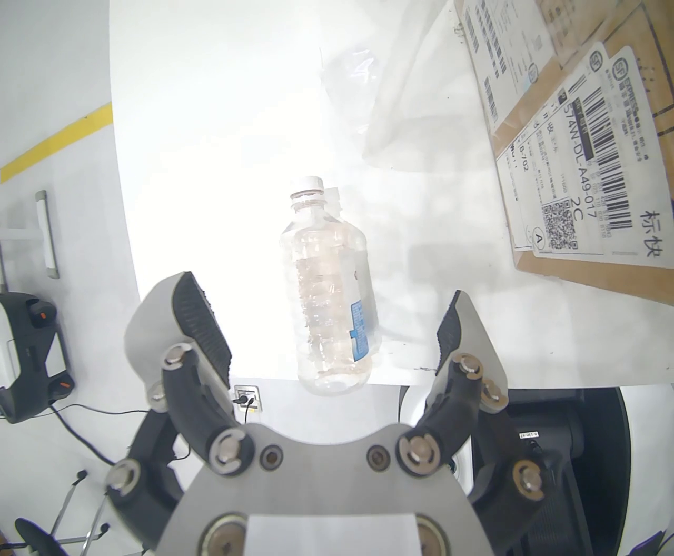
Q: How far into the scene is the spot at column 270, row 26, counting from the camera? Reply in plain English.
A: Roughly 246 mm from the viewpoint.
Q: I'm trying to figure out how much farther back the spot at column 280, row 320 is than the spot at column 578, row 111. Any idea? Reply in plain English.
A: The spot at column 280, row 320 is farther by 160 mm.
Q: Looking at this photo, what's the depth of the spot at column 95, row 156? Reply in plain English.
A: 1138 mm or so.
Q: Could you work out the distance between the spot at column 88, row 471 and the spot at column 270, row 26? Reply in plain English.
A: ~2247 mm
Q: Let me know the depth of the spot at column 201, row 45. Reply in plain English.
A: Looks like 267 mm.
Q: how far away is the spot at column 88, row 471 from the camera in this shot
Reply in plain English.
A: 1349 mm from the camera.
